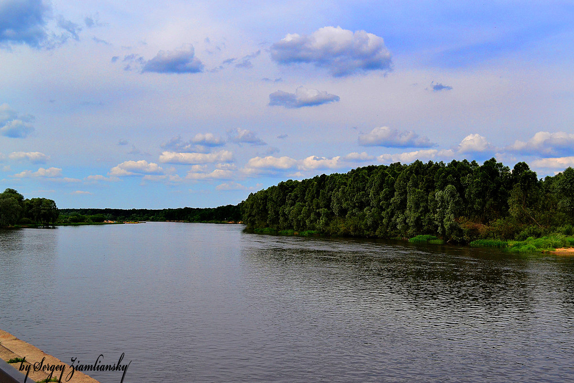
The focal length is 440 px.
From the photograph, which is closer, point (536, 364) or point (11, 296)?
point (536, 364)

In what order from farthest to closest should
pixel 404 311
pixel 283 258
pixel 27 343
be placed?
pixel 283 258 → pixel 404 311 → pixel 27 343

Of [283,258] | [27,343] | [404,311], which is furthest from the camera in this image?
[283,258]

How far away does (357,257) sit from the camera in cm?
6488

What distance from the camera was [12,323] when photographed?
24688mm

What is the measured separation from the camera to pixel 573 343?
75.8 ft

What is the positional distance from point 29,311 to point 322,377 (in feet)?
66.8

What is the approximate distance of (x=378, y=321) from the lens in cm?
2722

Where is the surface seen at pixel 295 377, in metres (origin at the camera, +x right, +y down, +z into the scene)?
(0.35, 7.67, 18.00)

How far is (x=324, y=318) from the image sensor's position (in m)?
27.8

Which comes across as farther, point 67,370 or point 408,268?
point 408,268

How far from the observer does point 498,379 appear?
59.3ft

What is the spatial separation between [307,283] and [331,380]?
77.7 ft

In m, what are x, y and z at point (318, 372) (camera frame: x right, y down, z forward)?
(1.36, 7.71, 18.61)

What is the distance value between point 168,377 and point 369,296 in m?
21.0

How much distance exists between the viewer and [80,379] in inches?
554

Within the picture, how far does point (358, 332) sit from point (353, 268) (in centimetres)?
2829

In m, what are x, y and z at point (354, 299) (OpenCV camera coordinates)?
(5.21, 8.36, 33.78)

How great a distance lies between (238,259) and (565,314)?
43.1m

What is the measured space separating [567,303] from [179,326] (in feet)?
92.9

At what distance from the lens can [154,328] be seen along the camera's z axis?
24938 mm

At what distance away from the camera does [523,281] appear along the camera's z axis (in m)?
42.9

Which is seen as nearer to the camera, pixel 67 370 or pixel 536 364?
pixel 67 370
